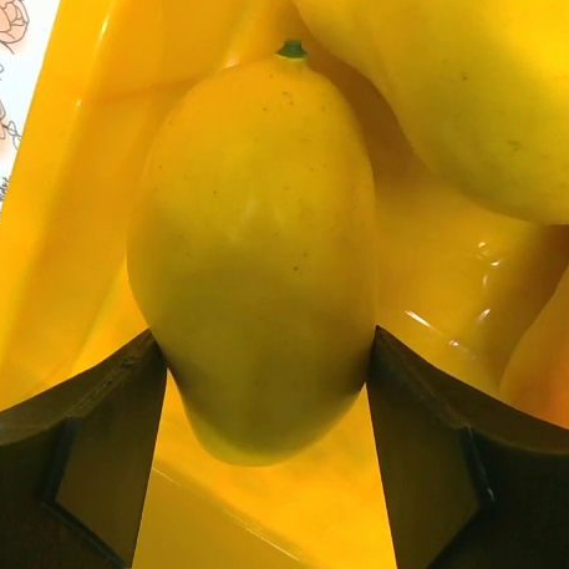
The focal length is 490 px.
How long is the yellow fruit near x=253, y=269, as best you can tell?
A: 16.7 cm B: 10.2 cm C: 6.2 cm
B

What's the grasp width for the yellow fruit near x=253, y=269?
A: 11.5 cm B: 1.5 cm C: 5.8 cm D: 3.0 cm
C

